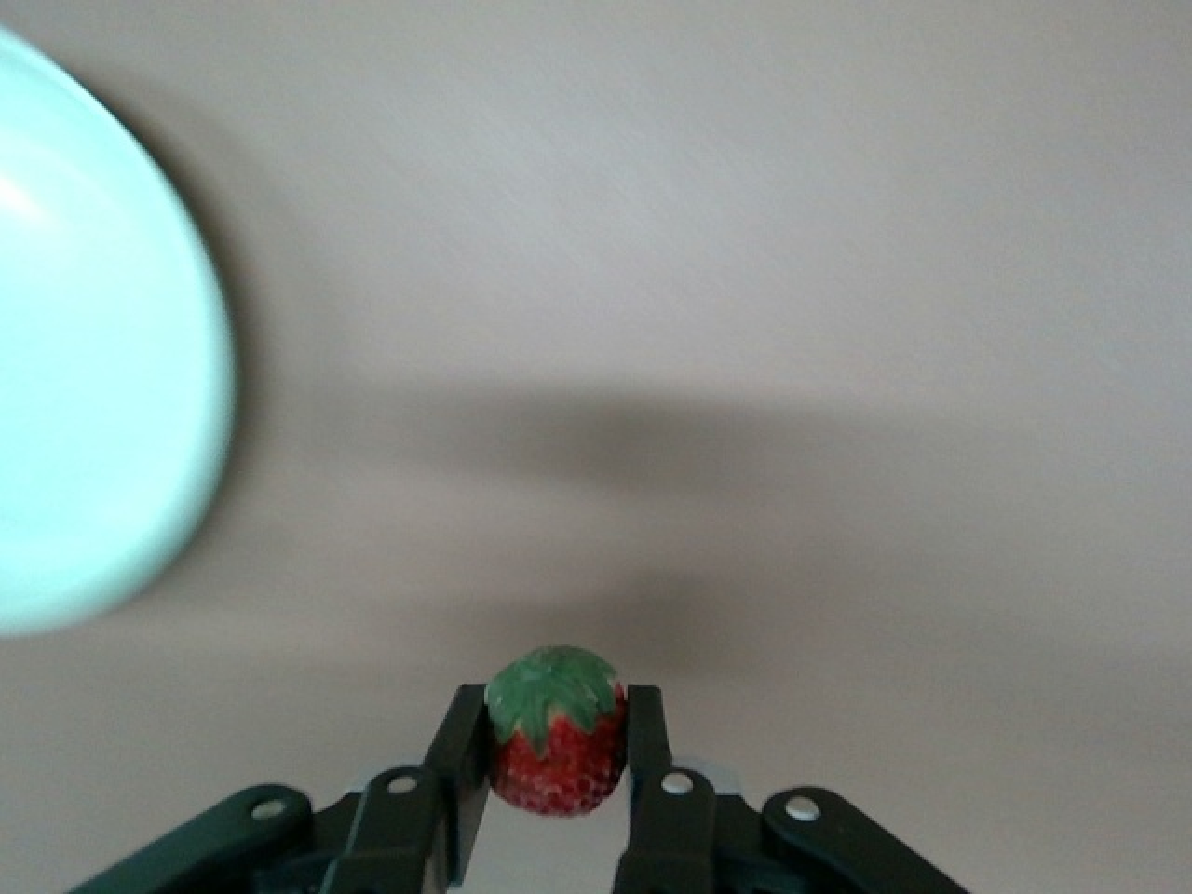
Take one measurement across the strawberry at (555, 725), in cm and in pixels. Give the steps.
Actual size ≈ 3.3 cm
Edges: (555, 647), (555, 814)
Apparent size = 814 − 647 = 167 px
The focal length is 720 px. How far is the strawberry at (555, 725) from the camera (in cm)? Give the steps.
Distance from the camera = focal length × actual size ÷ apparent size = 720 × 3.3 ÷ 167 = 14.2 cm
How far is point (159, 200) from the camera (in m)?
0.225
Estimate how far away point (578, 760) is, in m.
0.142
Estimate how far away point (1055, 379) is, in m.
0.247
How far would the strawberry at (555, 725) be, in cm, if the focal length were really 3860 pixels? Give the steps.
Distance from the camera = focal length × actual size ÷ apparent size = 3860 × 3.3 ÷ 167 = 76.3 cm
